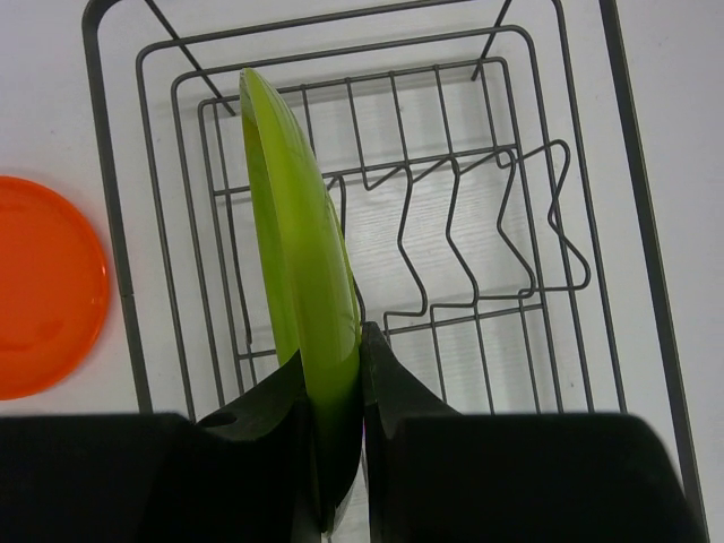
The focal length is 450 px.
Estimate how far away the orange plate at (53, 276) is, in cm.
30.2
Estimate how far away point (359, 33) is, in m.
0.321
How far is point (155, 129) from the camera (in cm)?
31.6
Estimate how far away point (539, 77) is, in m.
0.313
